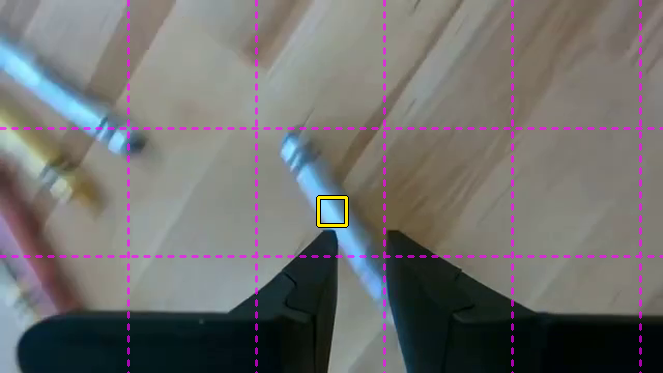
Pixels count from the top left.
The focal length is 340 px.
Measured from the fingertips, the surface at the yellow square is 2.0 cm away.
